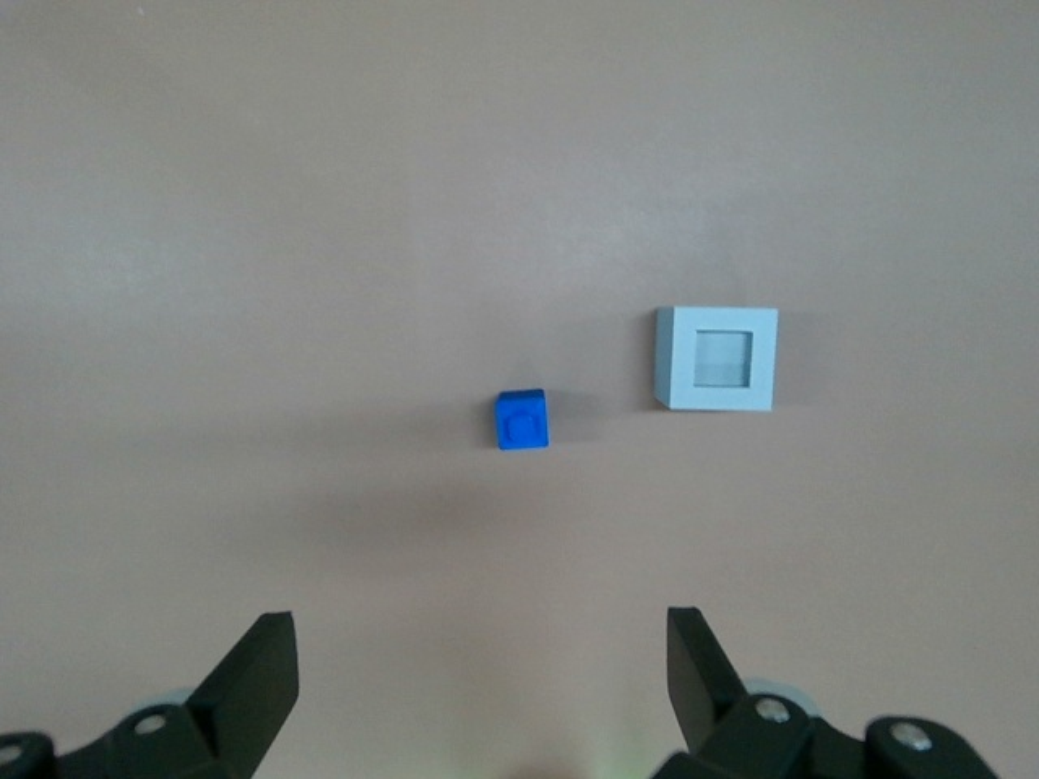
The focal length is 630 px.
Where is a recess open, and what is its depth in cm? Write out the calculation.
Pixel: (716, 359)
Edges: (723, 330), (723, 388)
Apparent span = 388 - 330 = 58 px
Real span ≈ 5.2 cm
Depth = focal length × real span / apparent span = 630 × 5.2 / 58 = 56.5 cm
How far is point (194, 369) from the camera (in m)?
0.635
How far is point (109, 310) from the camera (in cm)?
62.8
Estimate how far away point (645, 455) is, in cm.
63.8
